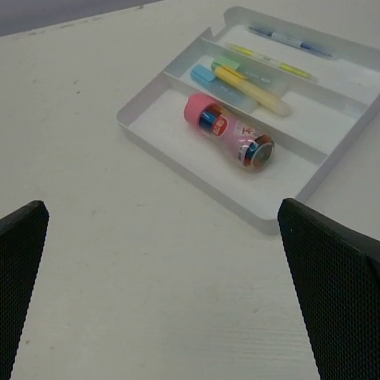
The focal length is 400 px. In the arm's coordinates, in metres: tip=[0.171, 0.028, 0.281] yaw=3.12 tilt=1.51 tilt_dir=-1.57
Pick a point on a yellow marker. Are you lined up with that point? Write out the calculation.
Yellow marker: at (251, 88)
Where the gripper would land if it went straight down: (254, 340)
Gap right in the image ≈ 0.035 m
Gap up in the image ≈ 0.298 m
Image right, in the arm's axes = (cos(yaw), sin(yaw)) = (cos(3.12), sin(3.12)) = (-1.000, 0.022)
Image up, in the arm's axes = (-sin(yaw), cos(yaw)) = (-0.022, -1.000)
Move = gap right * image right + gap up * image up = 0.035 * (-1.000, 0.022) + 0.298 * (-0.022, -1.000) = (-0.042, -0.297) m
New position = tip + move = (0.171, 0.028) + (-0.042, -0.297) = (0.129, -0.269) m
Length of the move = sqrt((-0.042)^2 + (-0.297)^2) = 0.300 m
Lined up (within 0.02 m)? 0.300 >= 0.02, so no
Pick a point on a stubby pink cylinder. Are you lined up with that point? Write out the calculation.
Stubby pink cylinder: at (229, 131)
Where the gripper would land if it went straight down: (254, 340)
Gap right in the image ≈ 0.002 m
Gap up in the image ≈ 0.214 m
Image right, in the arm's axes = (cos(yaw), sin(yaw)) = (cos(3.12), sin(3.12)) = (-1.000, 0.022)
Image up, in the arm's axes = (-sin(yaw), cos(yaw)) = (-0.022, -1.000)
Move = gap right * image right + gap up * image up = 0.002 * (-1.000, 0.022) + 0.214 * (-0.022, -1.000) = (-0.007, -0.214) m
New position = tip + move = (0.171, 0.028) + (-0.007, -0.214) = (0.164, -0.186) m
Length of the move = sqrt((-0.007)^2 + (-0.214)^2) = 0.214 m
Lined up (within 0.02 m)? 0.214 >= 0.02, so no
